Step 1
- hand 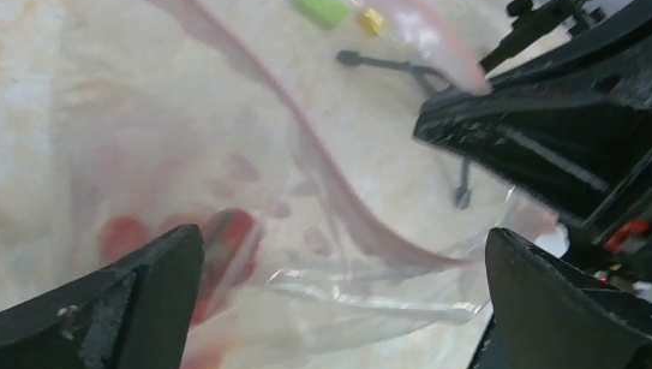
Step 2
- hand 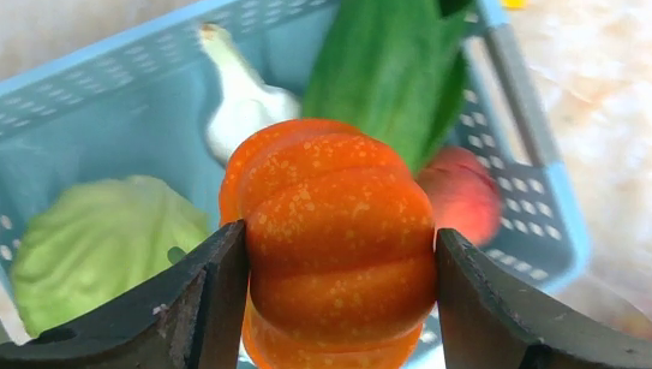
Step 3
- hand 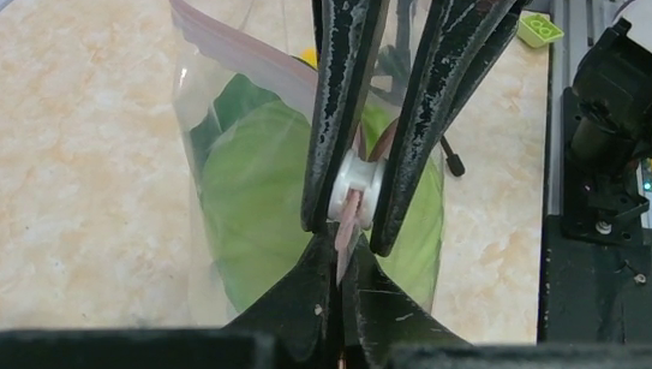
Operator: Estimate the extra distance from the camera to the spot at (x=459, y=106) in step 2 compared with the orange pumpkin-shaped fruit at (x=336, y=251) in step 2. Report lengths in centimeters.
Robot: around 15.1 cm
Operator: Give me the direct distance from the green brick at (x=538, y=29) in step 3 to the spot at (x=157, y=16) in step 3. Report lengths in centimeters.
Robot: around 48.5 cm
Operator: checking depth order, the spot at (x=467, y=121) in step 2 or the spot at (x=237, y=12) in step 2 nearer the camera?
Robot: the spot at (x=237, y=12) in step 2
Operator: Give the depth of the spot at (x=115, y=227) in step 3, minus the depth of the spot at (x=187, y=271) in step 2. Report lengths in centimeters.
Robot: 37.6 cm
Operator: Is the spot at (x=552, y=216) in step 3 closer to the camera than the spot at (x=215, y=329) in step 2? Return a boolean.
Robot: false
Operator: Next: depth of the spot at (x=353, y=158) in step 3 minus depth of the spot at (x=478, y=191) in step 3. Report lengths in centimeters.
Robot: around -39.5 cm
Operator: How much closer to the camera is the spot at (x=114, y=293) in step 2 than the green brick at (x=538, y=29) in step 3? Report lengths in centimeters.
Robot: 38.9 cm
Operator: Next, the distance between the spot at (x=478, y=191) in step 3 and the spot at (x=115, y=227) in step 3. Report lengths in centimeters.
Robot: around 34.4 cm
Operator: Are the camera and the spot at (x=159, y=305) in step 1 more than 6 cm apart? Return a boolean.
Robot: true
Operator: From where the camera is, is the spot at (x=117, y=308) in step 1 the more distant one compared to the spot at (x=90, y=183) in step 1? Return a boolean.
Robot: false
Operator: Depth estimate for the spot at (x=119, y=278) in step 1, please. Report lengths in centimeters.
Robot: around 10.2 cm
